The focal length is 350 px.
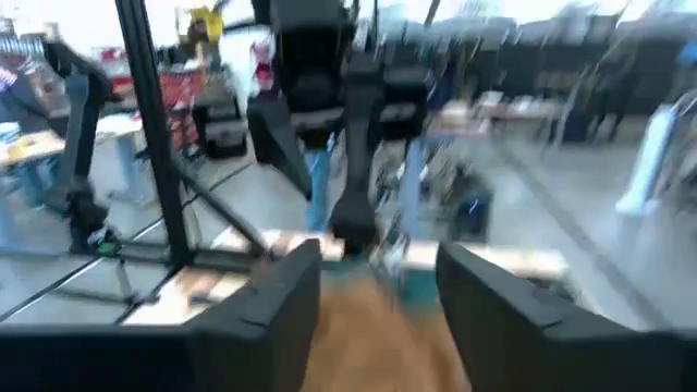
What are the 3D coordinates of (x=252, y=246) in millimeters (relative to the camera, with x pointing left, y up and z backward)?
(194, -104, -716)

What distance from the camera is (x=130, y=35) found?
0.582 meters

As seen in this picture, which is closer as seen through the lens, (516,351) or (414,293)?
(516,351)

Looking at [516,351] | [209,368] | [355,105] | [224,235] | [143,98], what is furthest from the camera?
[224,235]

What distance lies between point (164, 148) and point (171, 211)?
0.127 meters

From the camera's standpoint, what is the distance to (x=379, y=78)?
11.24 inches

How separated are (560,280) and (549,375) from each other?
70.8 centimetres

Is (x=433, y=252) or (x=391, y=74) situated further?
(x=433, y=252)

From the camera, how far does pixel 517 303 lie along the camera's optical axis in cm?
6.7

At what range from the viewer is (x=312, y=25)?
0.265 m

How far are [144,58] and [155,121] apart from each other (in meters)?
0.107

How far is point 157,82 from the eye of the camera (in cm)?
62.6

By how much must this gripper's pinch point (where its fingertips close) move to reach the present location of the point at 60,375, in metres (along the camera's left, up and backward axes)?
(0.039, 0.001, 0.074)

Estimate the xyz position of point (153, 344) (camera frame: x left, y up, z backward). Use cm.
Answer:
(1.9, -1.4, -3.4)

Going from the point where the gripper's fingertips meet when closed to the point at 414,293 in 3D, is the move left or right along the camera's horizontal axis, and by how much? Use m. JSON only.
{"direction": "right", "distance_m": 0.108}

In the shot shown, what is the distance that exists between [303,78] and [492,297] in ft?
0.787

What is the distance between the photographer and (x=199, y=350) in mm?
35

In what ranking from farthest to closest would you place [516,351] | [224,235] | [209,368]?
1. [224,235]
2. [516,351]
3. [209,368]

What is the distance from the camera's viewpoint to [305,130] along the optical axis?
276 mm

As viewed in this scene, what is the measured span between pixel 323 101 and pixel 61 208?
30.77 inches

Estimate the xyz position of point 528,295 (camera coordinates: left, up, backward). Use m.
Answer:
(-0.036, -0.020, -0.070)

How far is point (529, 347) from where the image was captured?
6.2 cm

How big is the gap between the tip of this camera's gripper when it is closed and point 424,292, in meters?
0.562

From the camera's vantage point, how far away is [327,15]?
0.859 ft

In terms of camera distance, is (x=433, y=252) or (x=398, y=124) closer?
(x=398, y=124)

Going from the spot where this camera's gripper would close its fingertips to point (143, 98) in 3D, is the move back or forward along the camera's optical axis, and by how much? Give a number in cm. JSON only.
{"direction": "forward", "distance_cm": 51.1}

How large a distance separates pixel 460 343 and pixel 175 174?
27.29 inches
